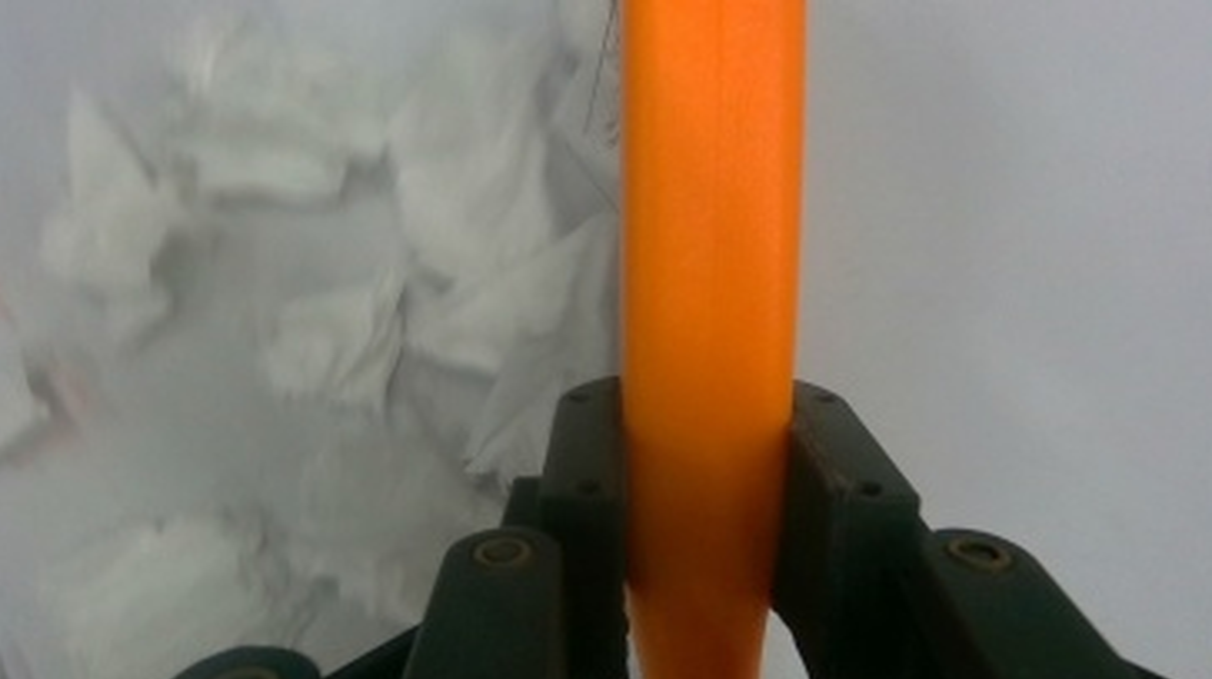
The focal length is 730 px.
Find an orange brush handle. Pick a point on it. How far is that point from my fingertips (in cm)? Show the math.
Where the fingertips would meet: at (688, 440), depth ≈ 11.2 cm
Orange brush handle: at (714, 51), depth ≈ 8.1 cm
Forward = object depth - fingertip depth = 8.1 - 11.2 = -3.1 cm
Right of the fingertips ≈ 0.0 cm
Down from the fingertips ≈ -4.5 cm
Straight-line distance = √(forward² + right² + down²) = √((-3.1)² + 0.0² + (-4.5)²) = 5.5 cm
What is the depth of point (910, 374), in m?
0.175
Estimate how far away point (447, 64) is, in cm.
17.5
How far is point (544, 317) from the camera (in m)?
0.174
